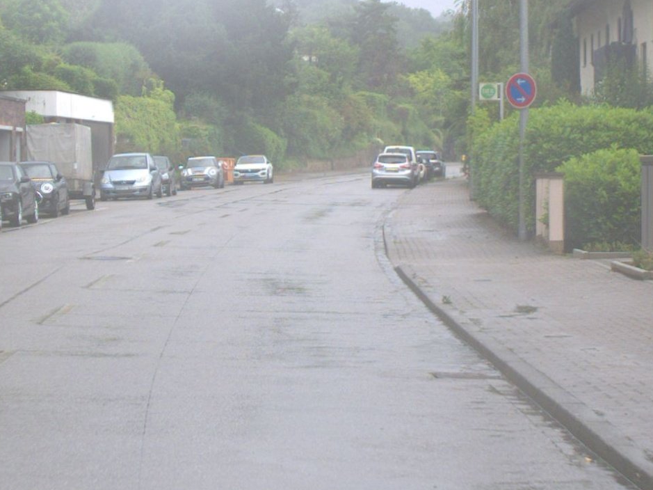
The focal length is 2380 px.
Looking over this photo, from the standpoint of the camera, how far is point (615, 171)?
3742 cm

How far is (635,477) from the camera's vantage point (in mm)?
12370

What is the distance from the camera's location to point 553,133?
4032 centimetres

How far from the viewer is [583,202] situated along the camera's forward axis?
37.3m

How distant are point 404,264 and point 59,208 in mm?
22967

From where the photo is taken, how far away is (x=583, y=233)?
122ft

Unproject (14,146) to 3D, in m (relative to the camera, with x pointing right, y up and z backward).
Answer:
(-10.09, 3.17, -76.78)

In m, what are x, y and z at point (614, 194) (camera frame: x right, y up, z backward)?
(4.48, 0.78, -37.37)

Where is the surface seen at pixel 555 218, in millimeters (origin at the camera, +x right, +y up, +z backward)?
(3843, 452, -40283)

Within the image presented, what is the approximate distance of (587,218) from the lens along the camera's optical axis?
37335 millimetres

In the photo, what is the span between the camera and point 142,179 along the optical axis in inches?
3120

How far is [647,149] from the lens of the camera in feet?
124

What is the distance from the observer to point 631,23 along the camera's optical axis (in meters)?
79.5

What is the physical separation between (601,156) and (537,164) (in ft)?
11.0
